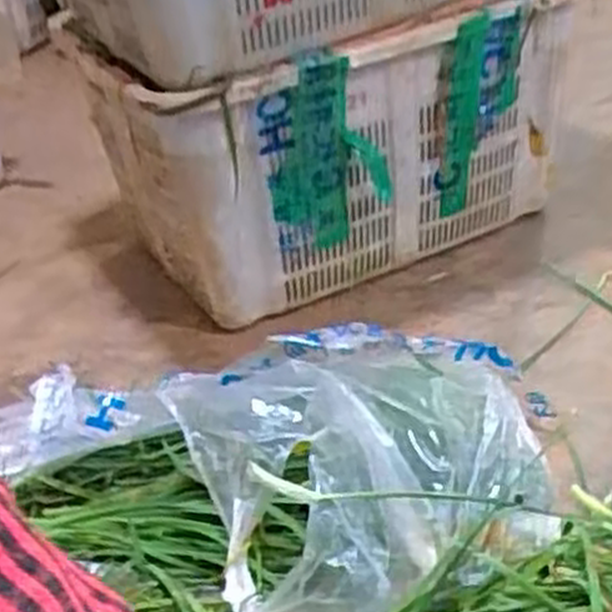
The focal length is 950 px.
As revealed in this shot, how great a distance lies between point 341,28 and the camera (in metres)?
1.240

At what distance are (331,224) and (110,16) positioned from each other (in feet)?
1.258

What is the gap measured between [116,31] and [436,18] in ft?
1.315

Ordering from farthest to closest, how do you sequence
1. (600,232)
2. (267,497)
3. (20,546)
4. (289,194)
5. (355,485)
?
(600,232), (289,194), (267,497), (355,485), (20,546)

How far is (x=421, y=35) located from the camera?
4.146ft

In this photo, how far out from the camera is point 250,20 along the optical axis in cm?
118.3

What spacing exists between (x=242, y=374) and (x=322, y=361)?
0.088 meters

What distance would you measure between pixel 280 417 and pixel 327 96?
0.522m

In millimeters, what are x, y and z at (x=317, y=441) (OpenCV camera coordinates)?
(10, 113, 785)

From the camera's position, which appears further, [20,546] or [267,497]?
[267,497]

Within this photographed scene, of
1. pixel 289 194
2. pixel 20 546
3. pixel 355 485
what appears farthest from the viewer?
pixel 289 194

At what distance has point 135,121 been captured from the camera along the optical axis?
1.260m

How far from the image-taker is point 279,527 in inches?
34.77

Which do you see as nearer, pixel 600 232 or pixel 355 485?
pixel 355 485

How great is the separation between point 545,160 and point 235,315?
533mm

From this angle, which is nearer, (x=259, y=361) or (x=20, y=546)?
(x=20, y=546)

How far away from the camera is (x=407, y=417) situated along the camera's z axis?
88.7cm

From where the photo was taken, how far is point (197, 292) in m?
1.438

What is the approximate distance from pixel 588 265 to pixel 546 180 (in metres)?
0.158

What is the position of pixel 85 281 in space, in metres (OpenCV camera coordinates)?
(-0.361, -0.036, 1.592)

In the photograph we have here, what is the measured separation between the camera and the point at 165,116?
1187mm

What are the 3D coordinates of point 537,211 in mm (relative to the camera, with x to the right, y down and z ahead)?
(370, -147, 1534)

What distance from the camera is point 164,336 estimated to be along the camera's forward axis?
4.655 feet
